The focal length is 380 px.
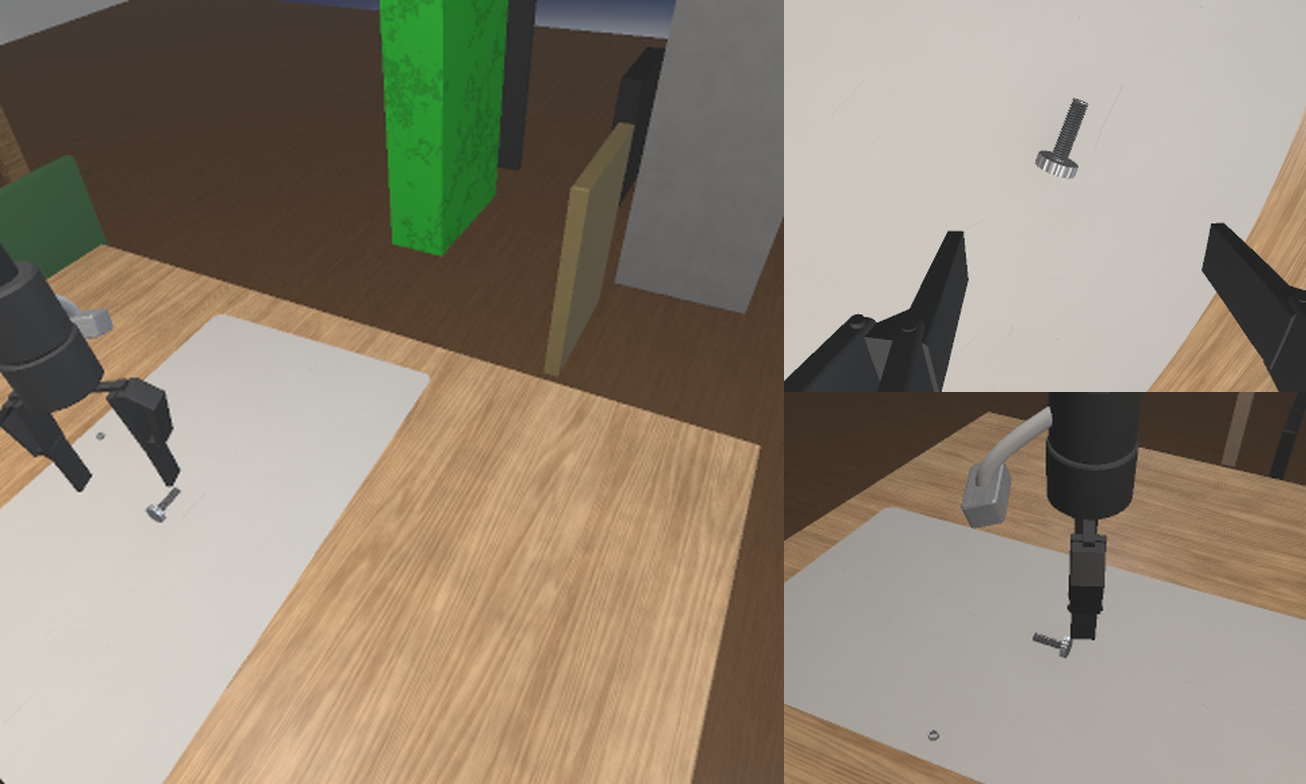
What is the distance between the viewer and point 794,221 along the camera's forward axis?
20.8cm

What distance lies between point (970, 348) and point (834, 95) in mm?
207

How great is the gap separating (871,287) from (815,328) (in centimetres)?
7.0

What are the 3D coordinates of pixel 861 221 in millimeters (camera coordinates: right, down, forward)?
(-113, 18, 217)

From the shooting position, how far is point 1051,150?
0.22 m

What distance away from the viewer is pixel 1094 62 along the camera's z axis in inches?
8.15

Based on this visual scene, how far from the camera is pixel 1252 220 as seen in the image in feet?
0.95

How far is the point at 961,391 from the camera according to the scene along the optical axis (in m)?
0.30

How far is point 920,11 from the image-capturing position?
175 mm

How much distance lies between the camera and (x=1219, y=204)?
0.27 meters

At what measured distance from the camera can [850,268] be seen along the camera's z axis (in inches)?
9.04

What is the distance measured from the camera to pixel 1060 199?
240mm

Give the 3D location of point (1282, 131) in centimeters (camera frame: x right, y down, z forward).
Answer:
(18.8, -4.6, 25.9)

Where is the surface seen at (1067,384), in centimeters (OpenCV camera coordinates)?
(2.1, 17.5, 32.4)
